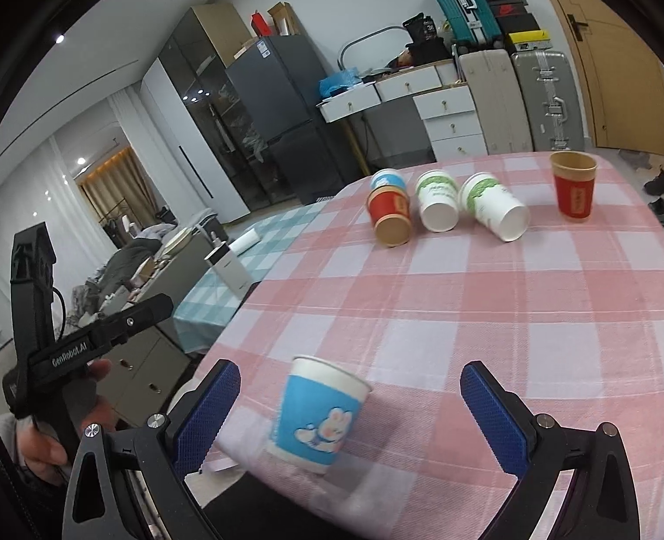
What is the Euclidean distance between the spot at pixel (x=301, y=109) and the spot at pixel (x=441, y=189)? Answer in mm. Approximately 1792 mm.
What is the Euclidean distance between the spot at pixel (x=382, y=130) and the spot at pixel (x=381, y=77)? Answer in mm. Approximately 700 mm.
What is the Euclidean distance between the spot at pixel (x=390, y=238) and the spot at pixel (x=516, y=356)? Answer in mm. Approximately 255 mm.
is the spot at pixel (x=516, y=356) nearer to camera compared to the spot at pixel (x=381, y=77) Yes.
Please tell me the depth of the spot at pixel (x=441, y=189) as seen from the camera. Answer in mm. Approximately 365 mm.
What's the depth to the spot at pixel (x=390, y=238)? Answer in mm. Approximately 398 mm.
